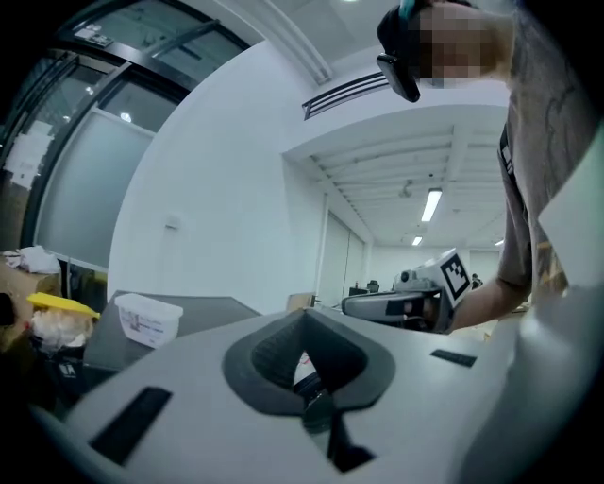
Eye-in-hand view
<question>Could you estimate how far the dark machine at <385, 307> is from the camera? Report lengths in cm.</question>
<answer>15.4 cm</answer>
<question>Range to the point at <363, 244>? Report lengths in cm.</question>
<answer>506.3 cm</answer>
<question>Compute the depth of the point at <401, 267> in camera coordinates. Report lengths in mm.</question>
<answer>4613 mm</answer>
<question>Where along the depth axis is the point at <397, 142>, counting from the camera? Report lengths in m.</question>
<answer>1.283 m</answer>
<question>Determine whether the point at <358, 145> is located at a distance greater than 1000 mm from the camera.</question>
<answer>yes</answer>
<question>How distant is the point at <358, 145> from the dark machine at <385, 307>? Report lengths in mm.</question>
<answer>1934 mm</answer>
